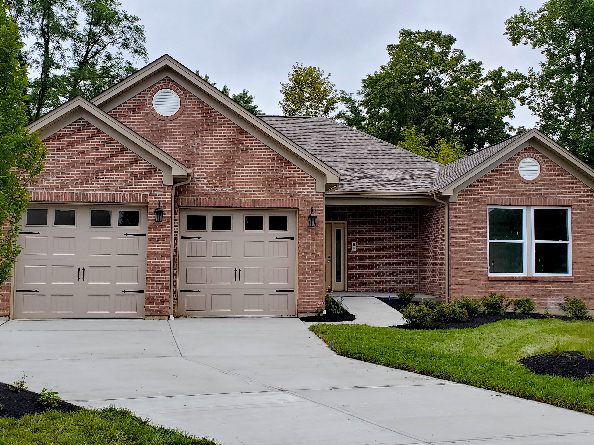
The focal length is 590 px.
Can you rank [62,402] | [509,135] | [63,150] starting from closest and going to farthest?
[62,402] < [63,150] < [509,135]

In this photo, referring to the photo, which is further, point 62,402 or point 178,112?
point 178,112

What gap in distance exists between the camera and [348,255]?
1697 cm

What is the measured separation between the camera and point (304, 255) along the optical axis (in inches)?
512

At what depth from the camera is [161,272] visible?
39.2 ft

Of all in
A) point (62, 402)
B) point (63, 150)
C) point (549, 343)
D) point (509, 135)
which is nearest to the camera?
point (62, 402)

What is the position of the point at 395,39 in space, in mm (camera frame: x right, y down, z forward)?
(6356, -11806, 37894)

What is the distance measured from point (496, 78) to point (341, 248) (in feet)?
78.3

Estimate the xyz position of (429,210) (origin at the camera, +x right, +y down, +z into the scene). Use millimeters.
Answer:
(3681, -333, 16279)

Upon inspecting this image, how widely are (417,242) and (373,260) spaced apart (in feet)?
4.51

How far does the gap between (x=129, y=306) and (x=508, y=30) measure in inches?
1044

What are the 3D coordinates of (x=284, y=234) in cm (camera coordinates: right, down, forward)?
(-27, 27, 1316)

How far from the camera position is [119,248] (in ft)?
39.5

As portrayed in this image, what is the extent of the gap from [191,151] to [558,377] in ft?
28.5

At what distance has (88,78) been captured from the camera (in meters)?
27.6

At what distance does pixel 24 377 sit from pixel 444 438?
481cm

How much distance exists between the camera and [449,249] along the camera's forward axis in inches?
587

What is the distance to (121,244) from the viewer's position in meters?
12.1

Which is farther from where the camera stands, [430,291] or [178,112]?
[430,291]

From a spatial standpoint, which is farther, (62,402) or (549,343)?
(549,343)

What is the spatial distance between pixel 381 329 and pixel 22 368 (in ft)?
20.8

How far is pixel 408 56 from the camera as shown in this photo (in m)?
36.2

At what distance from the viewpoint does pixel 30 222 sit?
11.9 metres
